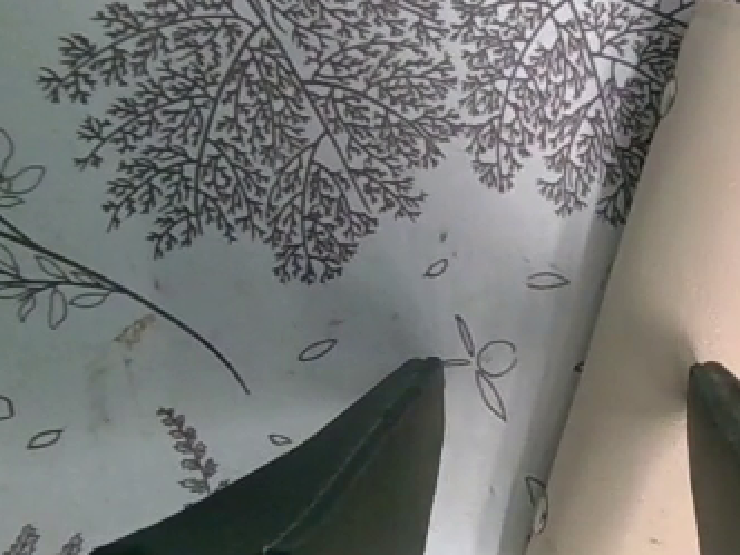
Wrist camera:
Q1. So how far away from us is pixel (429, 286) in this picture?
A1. Roughly 5.8 in from the viewpoint.

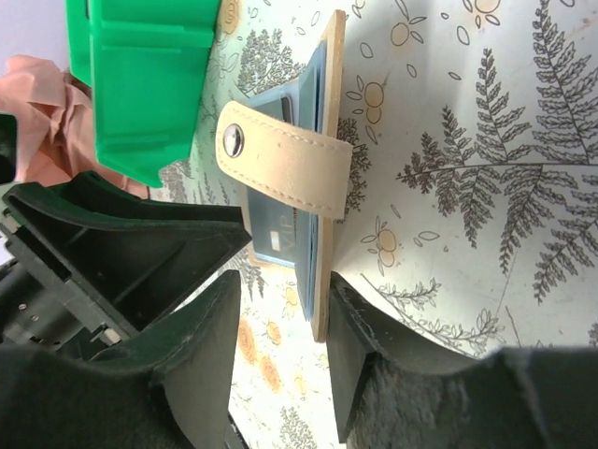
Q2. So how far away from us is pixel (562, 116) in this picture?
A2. Roughly 4.3 in from the viewpoint.

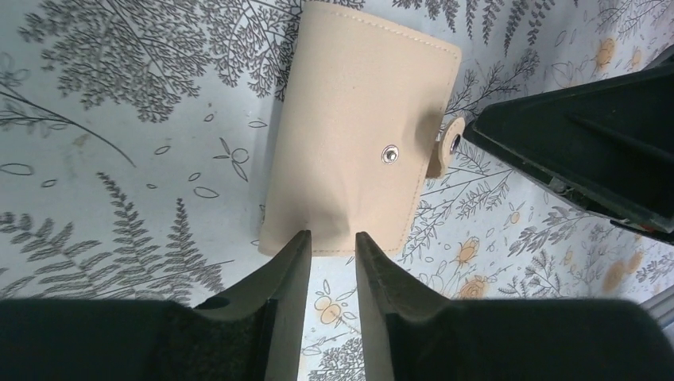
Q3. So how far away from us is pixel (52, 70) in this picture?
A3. Roughly 4.3 in from the viewpoint.

